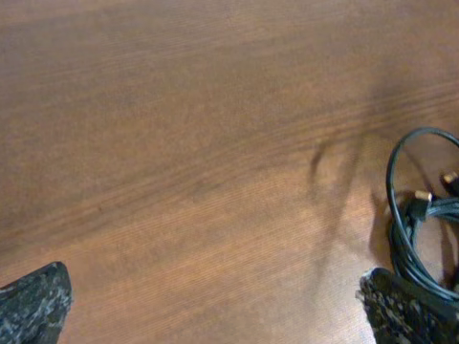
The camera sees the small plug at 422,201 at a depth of 30 cm.
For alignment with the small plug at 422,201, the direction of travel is right.
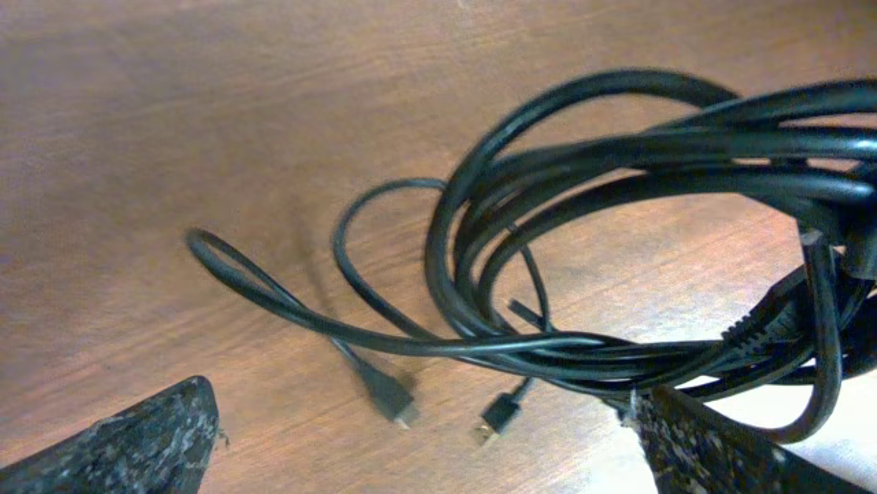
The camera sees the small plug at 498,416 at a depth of 31 cm.
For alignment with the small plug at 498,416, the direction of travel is right.
